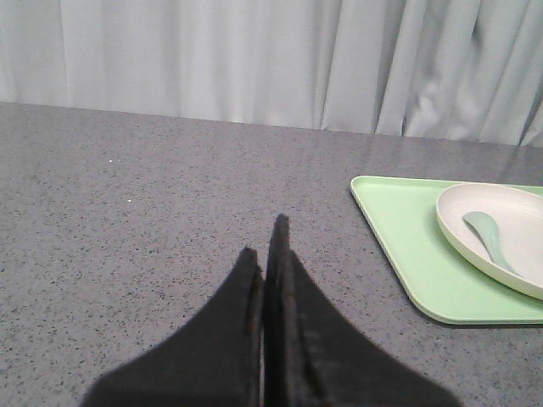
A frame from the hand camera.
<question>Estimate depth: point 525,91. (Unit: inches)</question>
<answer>31.6in</answer>
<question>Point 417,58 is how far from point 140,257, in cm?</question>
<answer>59.1cm</answer>
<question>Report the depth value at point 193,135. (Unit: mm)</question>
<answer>683mm</answer>
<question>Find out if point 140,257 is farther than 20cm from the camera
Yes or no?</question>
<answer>yes</answer>
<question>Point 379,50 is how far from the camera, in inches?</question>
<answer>28.3in</answer>
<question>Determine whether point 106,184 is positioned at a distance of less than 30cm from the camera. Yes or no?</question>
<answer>no</answer>
